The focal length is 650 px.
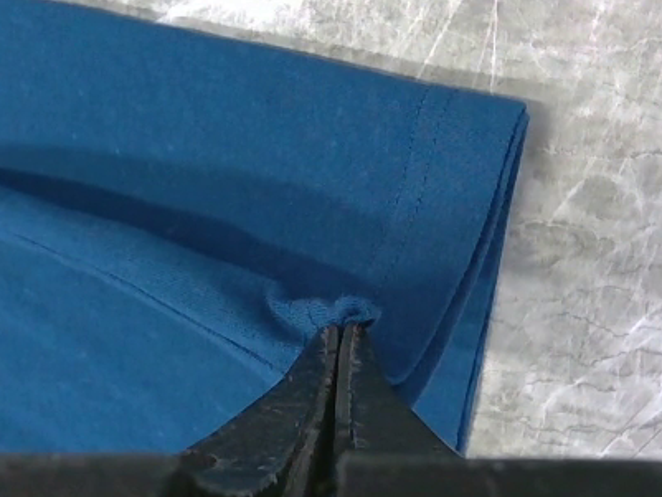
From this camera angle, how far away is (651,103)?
16.5 centimetres

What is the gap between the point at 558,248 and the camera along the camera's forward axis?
186 mm

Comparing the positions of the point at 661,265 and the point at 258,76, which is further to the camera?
the point at 258,76

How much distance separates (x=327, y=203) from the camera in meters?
0.201

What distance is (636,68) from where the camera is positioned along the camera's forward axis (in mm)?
164

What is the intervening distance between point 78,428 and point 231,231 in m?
0.122

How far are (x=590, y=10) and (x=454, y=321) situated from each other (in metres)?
0.091

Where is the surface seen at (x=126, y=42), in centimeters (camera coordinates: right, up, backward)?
(-6.5, 6.5, -20.9)

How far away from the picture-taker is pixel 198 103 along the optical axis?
0.678 feet

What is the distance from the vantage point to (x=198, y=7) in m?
0.199

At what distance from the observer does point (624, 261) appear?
0.593ft

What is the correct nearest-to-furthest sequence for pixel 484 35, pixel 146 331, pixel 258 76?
pixel 484 35, pixel 258 76, pixel 146 331

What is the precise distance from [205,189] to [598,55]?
0.408 feet

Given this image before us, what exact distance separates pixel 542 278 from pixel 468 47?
70 millimetres

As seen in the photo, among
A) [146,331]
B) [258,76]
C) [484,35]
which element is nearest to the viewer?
[484,35]

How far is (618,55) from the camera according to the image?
16.4 cm

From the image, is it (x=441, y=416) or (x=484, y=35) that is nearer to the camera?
(x=484, y=35)

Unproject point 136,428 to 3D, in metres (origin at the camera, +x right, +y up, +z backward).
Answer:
(-0.078, -0.072, -0.262)

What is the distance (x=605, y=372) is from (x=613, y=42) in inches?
3.81

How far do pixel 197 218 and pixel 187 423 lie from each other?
0.281 ft

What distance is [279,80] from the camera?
196 mm

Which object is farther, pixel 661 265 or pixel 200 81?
pixel 200 81

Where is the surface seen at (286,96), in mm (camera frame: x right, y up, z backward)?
(-13, 46, -197)
